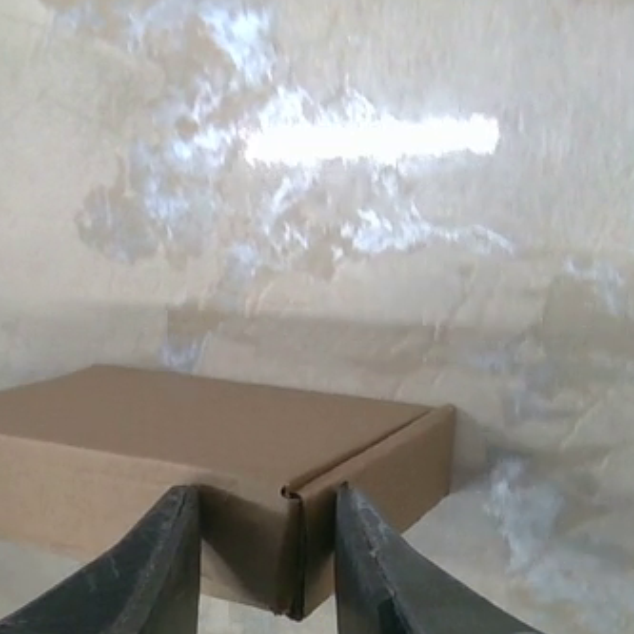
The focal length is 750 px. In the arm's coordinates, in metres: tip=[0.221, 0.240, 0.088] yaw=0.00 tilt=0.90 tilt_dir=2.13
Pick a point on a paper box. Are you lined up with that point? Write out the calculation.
Paper box: at (162, 433)
Going straight down, the gripper lands at: (266, 503)
Error right in the picture ≈ -0.036 m
Error up in the picture ≈ 0.009 m
Picture right, in the arm's axes = (cos(yaw), sin(yaw)) = (cos(0.00), sin(0.00)) = (1.000, 0.000)
Picture up, in the arm's axes = (-sin(yaw), cos(yaw)) = (0.000, 1.000)
Move = error right × picture right + error up × picture up = -0.036 × (1.000, 0.000) + 0.009 × (0.000, 1.000) = (-0.036, 0.009) m
Target = tip + move = (0.221, 0.240) + (-0.036, 0.009) = (0.185, 0.249) m
Length of the move = √((-0.036)² + 0.009²) = 0.037 m
Lined up (within 0.02 m)? 0.037 ≥ 0.02, so no
